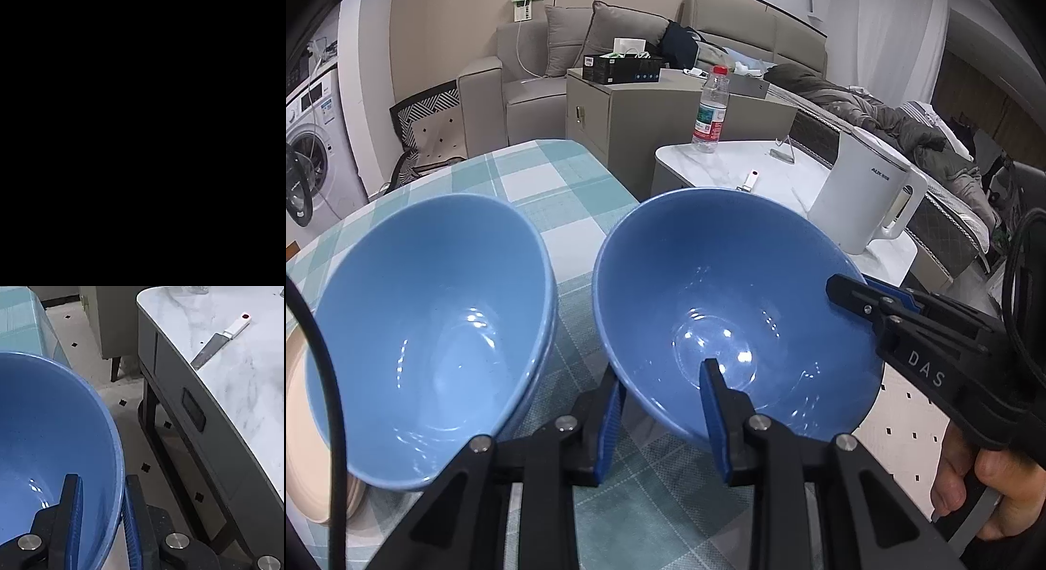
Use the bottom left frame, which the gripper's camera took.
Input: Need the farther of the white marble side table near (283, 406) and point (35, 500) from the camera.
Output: The white marble side table near (283, 406) sits farther back.
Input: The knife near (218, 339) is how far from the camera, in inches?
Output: Approximately 19 in.
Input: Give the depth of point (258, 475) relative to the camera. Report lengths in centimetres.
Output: That's 34 cm.
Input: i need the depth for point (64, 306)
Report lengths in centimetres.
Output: 130 cm or so.
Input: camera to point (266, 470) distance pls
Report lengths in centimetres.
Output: 33 cm from the camera.
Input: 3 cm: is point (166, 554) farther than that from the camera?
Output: Yes.
